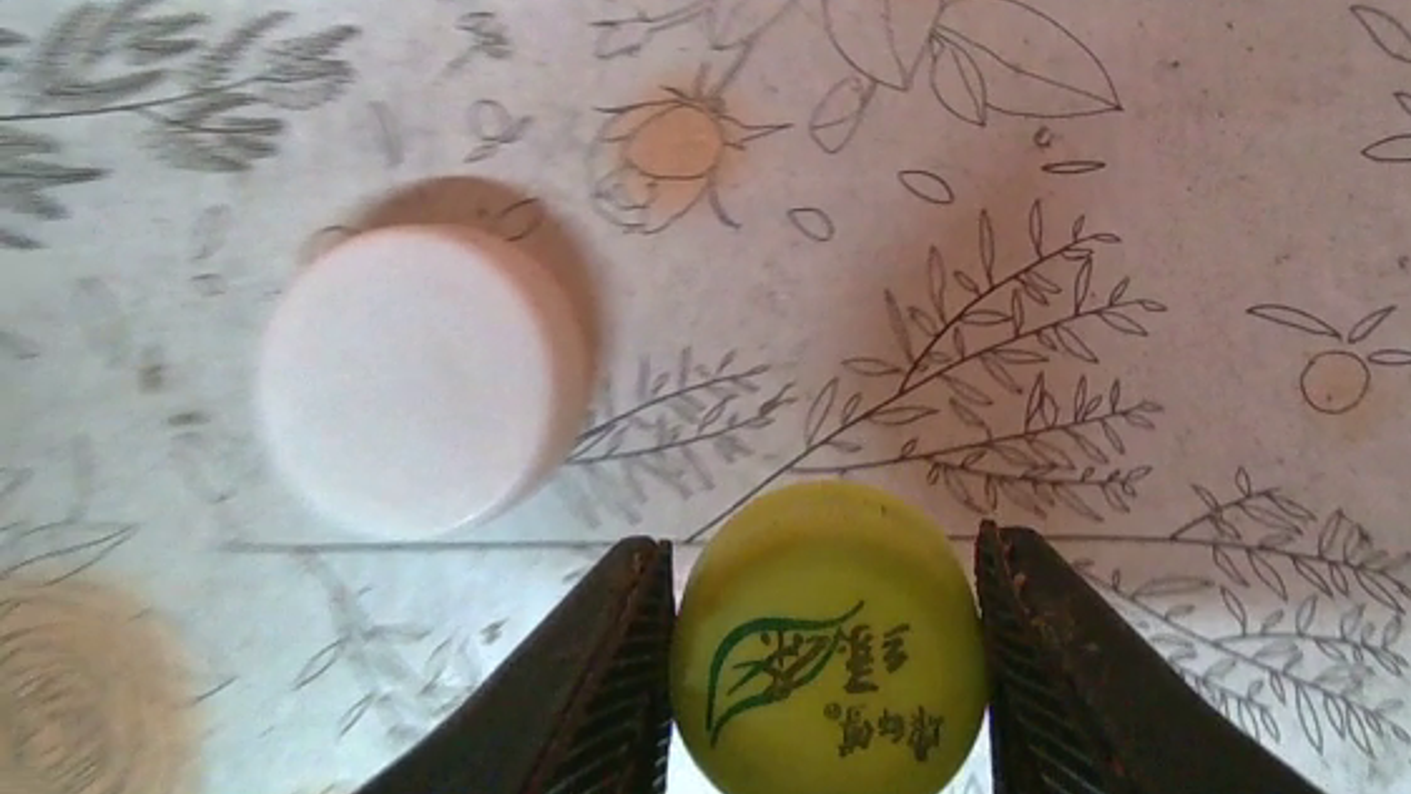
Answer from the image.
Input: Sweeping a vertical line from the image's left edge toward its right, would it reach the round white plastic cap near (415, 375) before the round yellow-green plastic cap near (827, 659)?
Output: yes
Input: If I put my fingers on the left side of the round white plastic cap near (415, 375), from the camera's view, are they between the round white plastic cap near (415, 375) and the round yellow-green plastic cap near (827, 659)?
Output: no
